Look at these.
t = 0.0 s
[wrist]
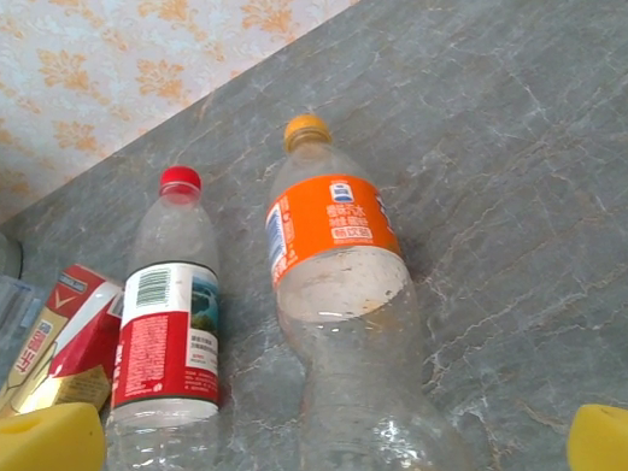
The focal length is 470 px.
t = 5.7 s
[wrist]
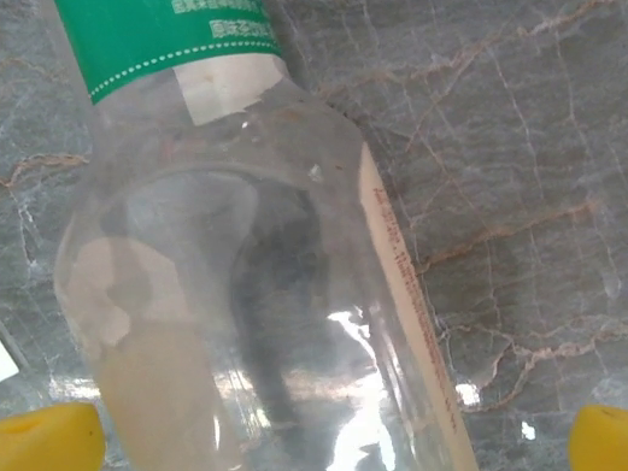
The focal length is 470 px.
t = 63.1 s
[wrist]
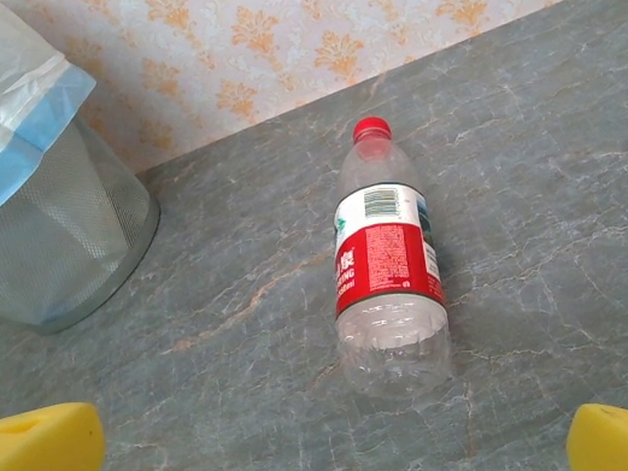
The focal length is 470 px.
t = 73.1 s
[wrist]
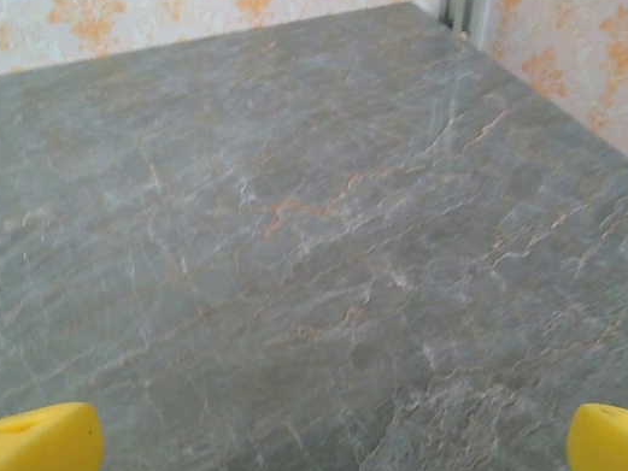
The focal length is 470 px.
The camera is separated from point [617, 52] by 327 millimetres.
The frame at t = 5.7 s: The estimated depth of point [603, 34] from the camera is 116 millimetres.
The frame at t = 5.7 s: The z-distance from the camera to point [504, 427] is 135 millimetres.
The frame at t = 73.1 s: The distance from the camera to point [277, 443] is 169 millimetres.
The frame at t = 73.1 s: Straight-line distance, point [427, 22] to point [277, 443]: 401 millimetres.
